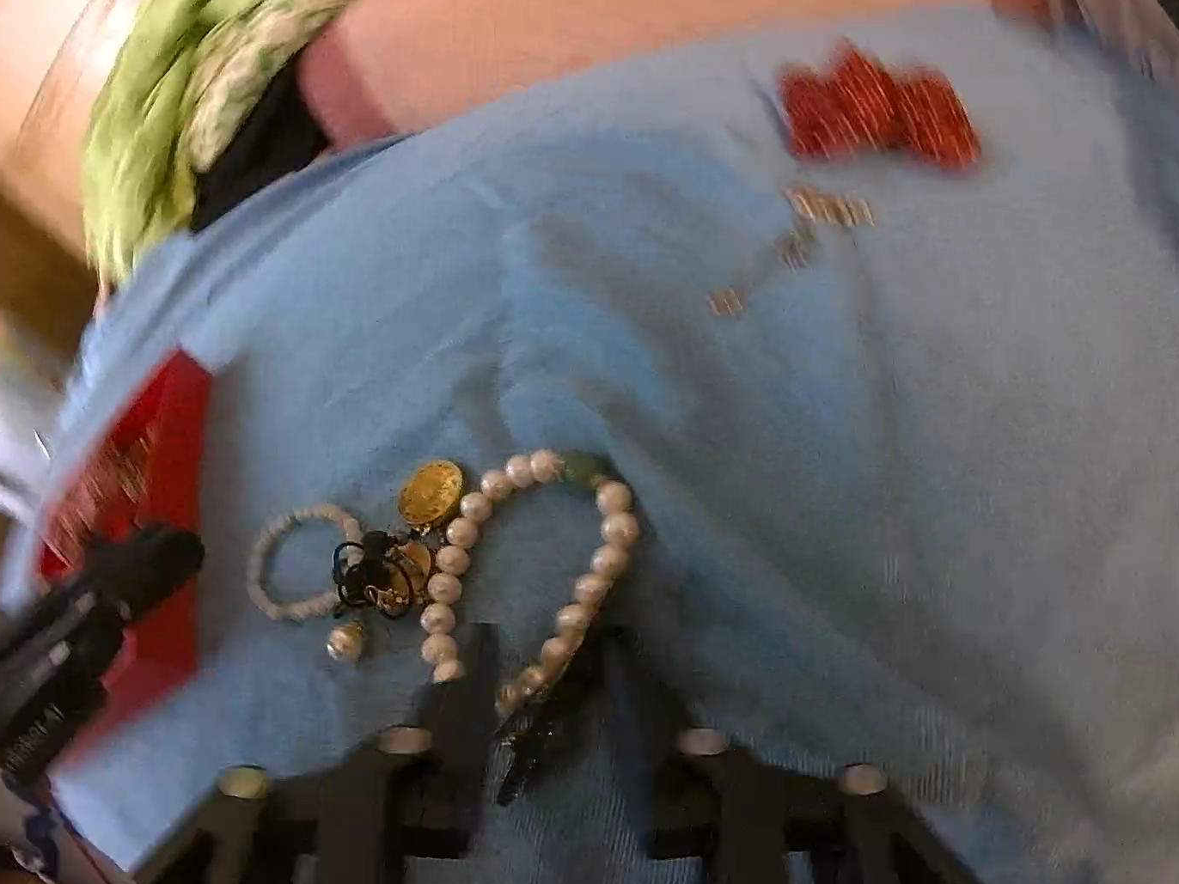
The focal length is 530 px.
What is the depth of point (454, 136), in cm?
34.9
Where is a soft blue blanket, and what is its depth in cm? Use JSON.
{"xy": [934, 494], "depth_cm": 10.7}
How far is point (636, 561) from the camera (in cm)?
13.5
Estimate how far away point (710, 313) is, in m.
0.162
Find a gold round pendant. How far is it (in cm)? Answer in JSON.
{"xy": [428, 497], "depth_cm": 17.3}
